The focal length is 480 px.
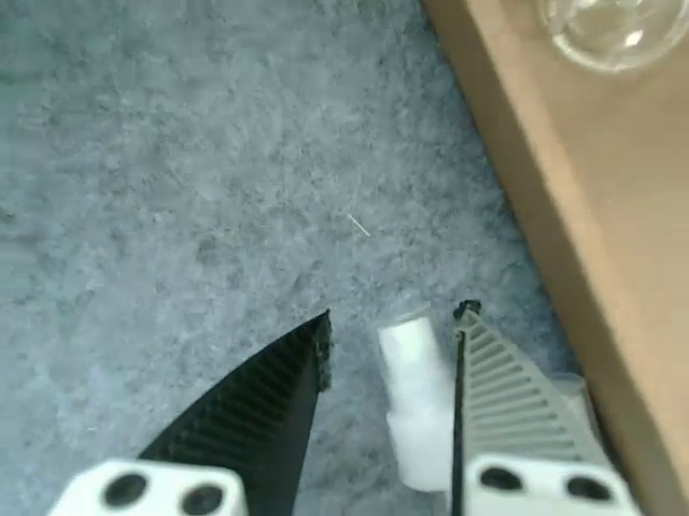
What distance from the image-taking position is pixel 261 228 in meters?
0.13

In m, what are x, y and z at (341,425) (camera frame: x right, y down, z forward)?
(-0.001, 0.048, 0.138)

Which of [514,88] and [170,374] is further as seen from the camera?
[170,374]

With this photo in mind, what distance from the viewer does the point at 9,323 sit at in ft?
0.47

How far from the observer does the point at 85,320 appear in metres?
0.14

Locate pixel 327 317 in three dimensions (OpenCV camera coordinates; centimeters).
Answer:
(-0.4, 1.7, 13.3)

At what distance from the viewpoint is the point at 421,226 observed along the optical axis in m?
0.13

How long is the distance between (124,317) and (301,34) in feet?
0.30

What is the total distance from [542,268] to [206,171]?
0.09 meters

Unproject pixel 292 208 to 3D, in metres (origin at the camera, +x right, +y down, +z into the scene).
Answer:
(-0.014, -0.013, 0.133)

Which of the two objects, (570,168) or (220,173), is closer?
(570,168)

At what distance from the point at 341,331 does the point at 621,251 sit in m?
0.08

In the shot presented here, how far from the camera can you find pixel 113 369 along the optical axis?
141 mm

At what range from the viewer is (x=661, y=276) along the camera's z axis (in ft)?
0.41

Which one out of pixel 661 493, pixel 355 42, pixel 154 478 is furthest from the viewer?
pixel 355 42

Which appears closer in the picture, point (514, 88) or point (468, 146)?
point (514, 88)

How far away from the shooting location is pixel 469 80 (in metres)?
0.11

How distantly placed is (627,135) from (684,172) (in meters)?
0.02

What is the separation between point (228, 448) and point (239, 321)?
52 millimetres

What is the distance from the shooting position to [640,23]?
0.12m

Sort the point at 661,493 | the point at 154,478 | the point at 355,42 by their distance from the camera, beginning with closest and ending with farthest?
the point at 154,478
the point at 661,493
the point at 355,42

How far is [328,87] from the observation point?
129 mm

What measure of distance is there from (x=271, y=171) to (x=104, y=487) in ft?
0.28
